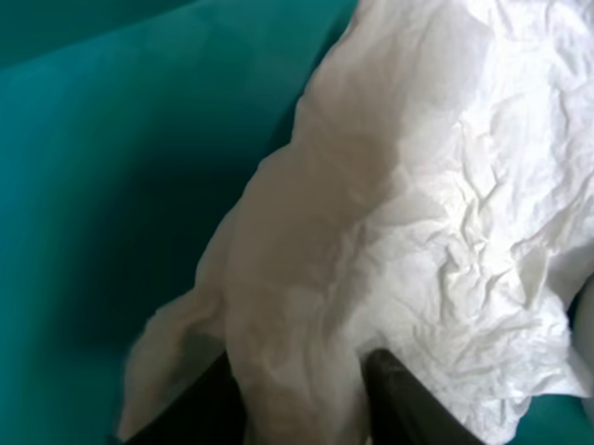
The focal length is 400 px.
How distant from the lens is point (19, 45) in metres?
0.093

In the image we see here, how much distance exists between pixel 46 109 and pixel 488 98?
105 millimetres

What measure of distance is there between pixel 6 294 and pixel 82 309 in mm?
19

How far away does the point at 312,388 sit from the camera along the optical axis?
0.077 metres

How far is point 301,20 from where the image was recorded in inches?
3.82

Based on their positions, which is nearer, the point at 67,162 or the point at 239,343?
the point at 239,343

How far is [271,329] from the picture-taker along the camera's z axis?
81 mm

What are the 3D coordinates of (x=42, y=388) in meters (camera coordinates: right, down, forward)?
(-0.069, 0.046, 0.111)

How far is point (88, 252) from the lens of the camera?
0.105 metres

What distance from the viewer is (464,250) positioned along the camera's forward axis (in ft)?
0.303

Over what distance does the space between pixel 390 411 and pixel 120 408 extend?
8.0 cm

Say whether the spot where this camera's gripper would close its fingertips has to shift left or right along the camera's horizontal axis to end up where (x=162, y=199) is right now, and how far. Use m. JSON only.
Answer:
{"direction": "left", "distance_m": 0.036}

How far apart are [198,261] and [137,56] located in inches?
2.07

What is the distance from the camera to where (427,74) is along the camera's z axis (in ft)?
0.288

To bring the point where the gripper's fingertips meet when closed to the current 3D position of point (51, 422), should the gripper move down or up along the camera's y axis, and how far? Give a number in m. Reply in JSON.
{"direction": "down", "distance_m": 0.022}

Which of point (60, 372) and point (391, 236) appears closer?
point (391, 236)

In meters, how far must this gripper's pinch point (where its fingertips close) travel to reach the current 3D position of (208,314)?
0.026

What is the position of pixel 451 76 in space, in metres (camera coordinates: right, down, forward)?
(0.034, -0.033, 0.088)

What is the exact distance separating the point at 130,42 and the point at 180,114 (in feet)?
0.065

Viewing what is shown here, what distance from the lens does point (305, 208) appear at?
3.51 inches

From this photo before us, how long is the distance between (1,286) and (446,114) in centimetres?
11.9

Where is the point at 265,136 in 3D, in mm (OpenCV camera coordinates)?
(-8, -22, 102)

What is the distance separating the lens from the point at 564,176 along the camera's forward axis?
0.314 ft

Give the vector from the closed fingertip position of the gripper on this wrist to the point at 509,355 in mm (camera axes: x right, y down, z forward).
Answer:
(50, -1, 1)
